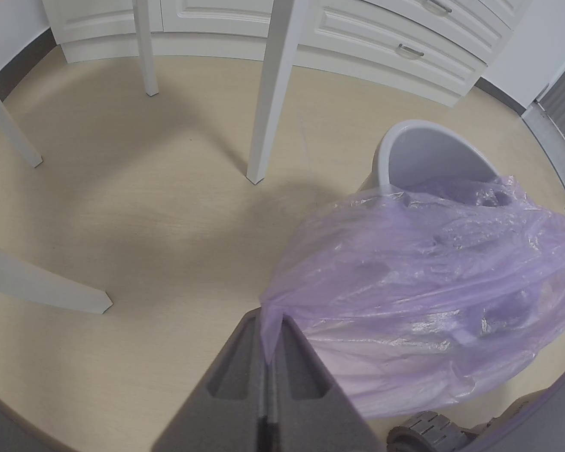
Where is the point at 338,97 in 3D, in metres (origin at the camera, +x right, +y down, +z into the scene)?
(0.177, -0.383, 0.599)

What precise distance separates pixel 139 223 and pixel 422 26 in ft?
3.080

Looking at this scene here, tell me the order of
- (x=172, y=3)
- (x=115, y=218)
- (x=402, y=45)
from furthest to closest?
(x=402, y=45), (x=172, y=3), (x=115, y=218)

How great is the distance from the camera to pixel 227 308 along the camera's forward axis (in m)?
0.313

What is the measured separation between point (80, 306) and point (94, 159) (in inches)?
12.17

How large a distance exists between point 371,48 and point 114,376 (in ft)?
3.313

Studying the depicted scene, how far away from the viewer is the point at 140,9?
252 millimetres

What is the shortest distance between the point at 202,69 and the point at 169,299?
617 mm

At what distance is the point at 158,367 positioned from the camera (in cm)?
25.6

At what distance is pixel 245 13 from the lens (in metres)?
0.446

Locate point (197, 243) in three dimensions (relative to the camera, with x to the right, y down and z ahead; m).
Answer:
(-0.134, 0.030, 0.339)

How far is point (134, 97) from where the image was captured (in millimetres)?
434

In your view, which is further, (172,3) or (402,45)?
(402,45)

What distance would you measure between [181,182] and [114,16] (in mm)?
589

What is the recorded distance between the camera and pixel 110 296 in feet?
0.897

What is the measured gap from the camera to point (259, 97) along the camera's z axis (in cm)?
25.0

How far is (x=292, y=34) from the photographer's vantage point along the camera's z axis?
0.563 ft

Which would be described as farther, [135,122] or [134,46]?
[134,46]

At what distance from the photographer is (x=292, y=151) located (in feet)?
1.521

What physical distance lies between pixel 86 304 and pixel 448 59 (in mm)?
1171

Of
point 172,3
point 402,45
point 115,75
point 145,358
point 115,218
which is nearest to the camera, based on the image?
point 145,358

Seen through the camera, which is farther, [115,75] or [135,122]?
[115,75]

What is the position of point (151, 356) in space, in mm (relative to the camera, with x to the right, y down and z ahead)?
(-178, 188, 259)
